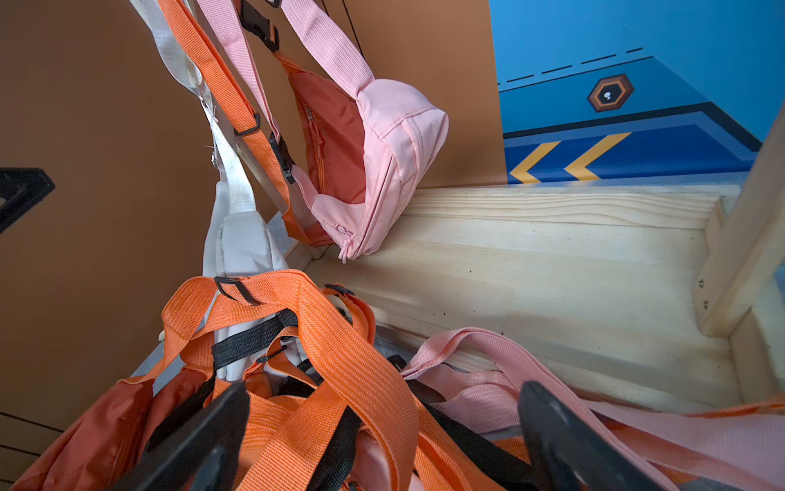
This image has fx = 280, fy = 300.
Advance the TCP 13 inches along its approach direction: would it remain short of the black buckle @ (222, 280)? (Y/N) N.
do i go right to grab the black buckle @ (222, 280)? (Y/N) N.
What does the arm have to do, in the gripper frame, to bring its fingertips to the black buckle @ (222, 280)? 6.1 inches to the left, 2.4 inches down and 6.0 inches forward.
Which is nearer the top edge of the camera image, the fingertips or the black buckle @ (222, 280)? The black buckle @ (222, 280).
